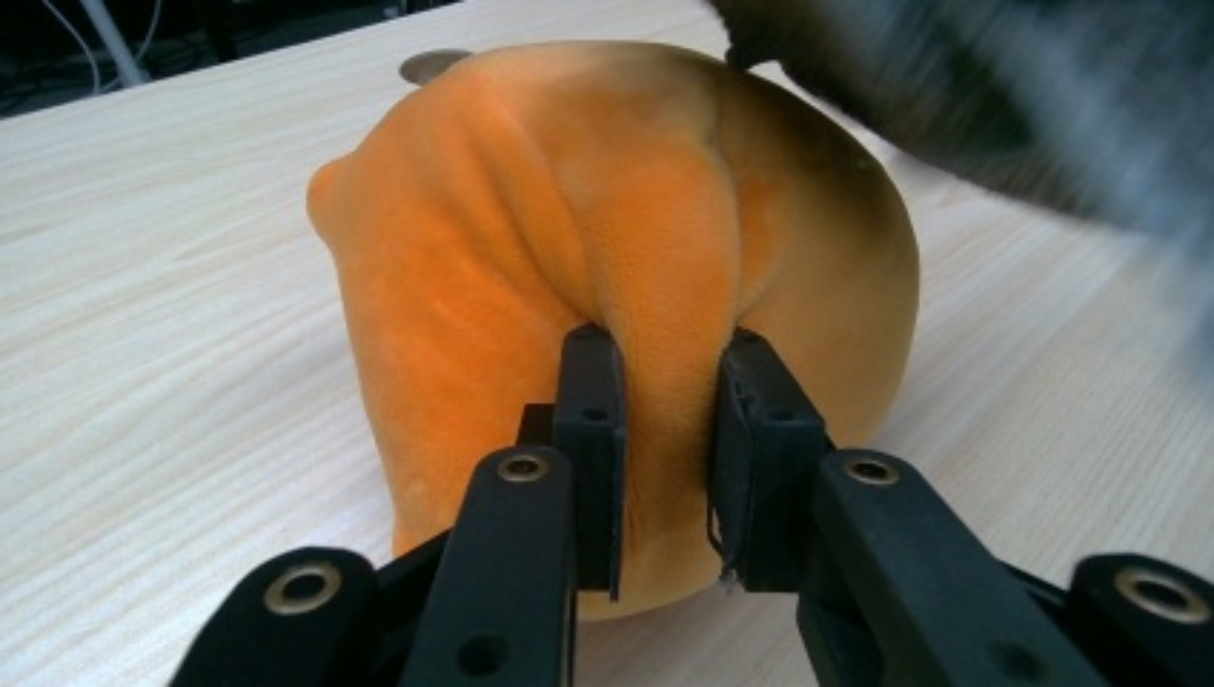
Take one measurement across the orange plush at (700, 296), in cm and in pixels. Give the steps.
Actual size: about 11.7 cm
Edge pixels: (363, 383), (912, 242)
Apparent size = sqrt((912 - 363)^2 + (383 - 242)^2) = 567 px
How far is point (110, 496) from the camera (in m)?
0.176
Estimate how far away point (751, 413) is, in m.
0.078
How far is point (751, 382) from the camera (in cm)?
8.5
